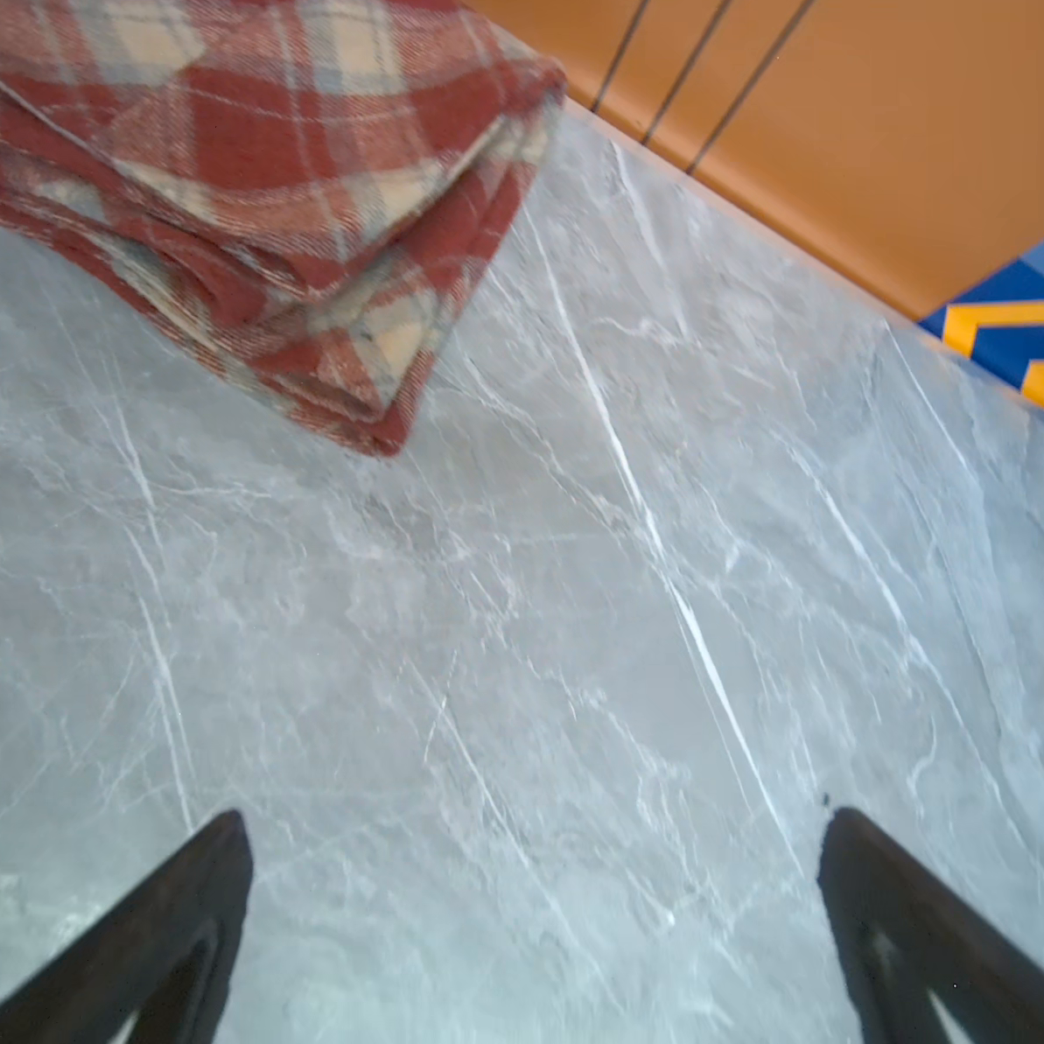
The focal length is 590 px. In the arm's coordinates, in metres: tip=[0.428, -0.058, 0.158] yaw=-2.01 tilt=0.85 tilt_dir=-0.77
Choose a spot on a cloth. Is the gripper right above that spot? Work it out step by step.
Cloth: pixel (273, 159)
Spot straight below the gripper: (399, 775)
Offset right in the picture ≈ -0.069 m
Offset up in the picture ≈ 0.214 m
Picture right, in the arm's axes = (cos(yaw), sin(yaw)) = (cos(-2.01), sin(-2.01)) = (-0.425, -0.905)
Picture up, in the arm's axes = (-sin(yaw), cos(yaw)) = (0.905, -0.425)
Move = offset right × picture right + offset up × picture up = -0.069 × (-0.425, -0.905) + 0.214 × (0.905, -0.425) = (0.223, -0.029) m
New position = tip + move = (0.428, -0.058) + (0.223, -0.029) = (0.651, -0.087) m
Length of the move = √(0.223² + (-0.029)²) = 0.225 m
Lined up (within 0.02 m)? 0.225 ≥ 0.02, so no
